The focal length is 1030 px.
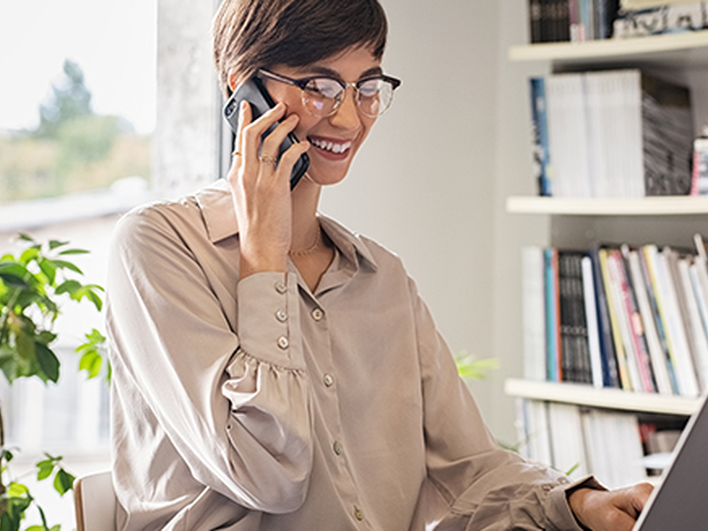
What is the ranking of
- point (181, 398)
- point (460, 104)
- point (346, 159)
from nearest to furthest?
1. point (181, 398)
2. point (346, 159)
3. point (460, 104)

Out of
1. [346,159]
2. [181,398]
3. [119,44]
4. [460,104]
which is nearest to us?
[181,398]

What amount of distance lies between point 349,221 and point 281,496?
1219 mm

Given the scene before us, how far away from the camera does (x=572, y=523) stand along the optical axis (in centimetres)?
118

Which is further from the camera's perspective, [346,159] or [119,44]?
[119,44]

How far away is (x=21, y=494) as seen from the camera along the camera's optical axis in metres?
1.60

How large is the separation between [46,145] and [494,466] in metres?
1.18

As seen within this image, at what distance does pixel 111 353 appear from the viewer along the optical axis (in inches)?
48.2

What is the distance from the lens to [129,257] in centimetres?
118

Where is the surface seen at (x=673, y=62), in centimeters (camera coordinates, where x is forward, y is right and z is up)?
(230, 72, 46)

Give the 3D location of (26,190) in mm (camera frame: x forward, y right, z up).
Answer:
(2107, -653, 149)

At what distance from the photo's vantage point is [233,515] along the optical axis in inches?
46.9

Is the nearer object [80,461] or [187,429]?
[187,429]

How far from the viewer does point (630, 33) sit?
7.19 ft

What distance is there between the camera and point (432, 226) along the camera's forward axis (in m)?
2.44

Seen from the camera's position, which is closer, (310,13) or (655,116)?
(310,13)

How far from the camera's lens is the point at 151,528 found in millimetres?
1189

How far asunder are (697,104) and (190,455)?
167 cm

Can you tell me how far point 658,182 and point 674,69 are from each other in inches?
13.0

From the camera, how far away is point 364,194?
231cm

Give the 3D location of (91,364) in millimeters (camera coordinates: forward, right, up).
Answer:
(1638, -408, -155)

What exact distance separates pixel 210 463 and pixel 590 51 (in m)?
1.46

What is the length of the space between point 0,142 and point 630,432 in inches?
55.5
